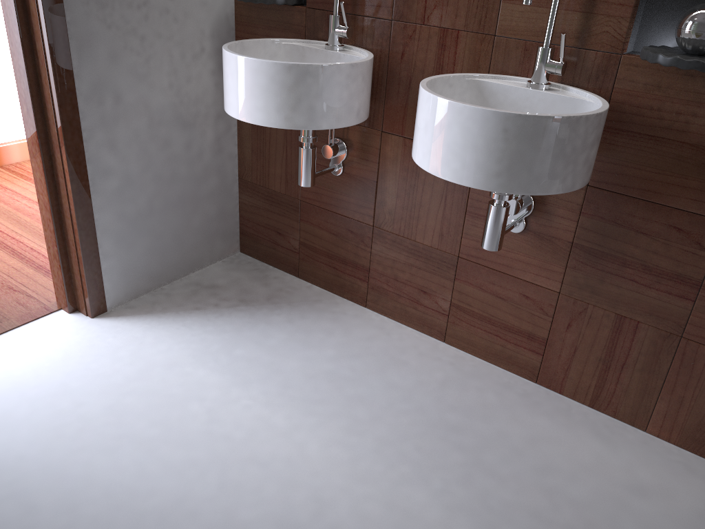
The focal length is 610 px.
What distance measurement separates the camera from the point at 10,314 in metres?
1.97

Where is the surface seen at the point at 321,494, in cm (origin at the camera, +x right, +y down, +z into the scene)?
(-7, 54, 142)

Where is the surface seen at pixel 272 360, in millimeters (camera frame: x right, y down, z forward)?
(-244, 292, 1858)

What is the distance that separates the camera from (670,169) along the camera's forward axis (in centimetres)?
142

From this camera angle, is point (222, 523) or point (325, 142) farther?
point (325, 142)

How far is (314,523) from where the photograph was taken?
1.35 meters

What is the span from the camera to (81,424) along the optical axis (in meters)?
1.57

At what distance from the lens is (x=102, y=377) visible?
1738mm

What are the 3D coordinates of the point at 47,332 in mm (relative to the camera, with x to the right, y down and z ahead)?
(-955, 212, 1910)

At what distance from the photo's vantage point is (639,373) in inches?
64.3

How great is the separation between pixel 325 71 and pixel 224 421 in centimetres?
94

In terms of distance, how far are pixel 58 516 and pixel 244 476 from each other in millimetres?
402

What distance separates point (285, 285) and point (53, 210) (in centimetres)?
81

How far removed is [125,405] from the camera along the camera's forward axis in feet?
5.39

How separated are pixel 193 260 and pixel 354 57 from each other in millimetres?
992

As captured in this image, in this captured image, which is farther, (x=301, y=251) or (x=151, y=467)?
(x=301, y=251)

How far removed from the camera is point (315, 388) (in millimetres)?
1756

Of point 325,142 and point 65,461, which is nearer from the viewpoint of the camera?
point 65,461

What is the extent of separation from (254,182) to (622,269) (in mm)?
1317

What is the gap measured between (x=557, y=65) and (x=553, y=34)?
73 mm

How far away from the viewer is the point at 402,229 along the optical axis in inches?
76.6

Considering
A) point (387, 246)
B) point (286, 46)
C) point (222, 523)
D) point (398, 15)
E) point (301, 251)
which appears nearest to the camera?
point (222, 523)

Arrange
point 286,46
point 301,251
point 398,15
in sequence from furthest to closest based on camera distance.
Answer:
point 301,251 > point 286,46 > point 398,15
